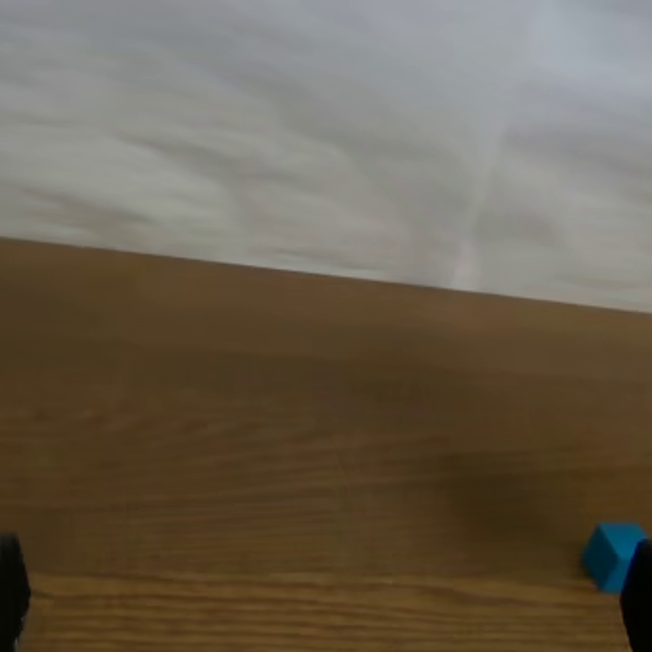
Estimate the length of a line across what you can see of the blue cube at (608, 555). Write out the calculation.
Real span: about 3.7 cm
Edges: (596, 584), (623, 524)
Span in the image = sqrt((623 - 596)^2 + (584 - 524)^2) = 66 px
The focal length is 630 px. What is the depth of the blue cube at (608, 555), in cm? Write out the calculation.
Distance from the camera = focal length * real span / span in the image = 630 * 3.7 / 66 = 35.3 cm
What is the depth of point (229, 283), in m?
0.597
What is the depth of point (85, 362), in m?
0.443
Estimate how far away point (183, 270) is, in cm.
60.6
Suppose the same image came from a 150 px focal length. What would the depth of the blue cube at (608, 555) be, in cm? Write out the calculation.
Distance from the camera = focal length * real span / span in the image = 150 * 3.7 / 66 = 8.4 cm
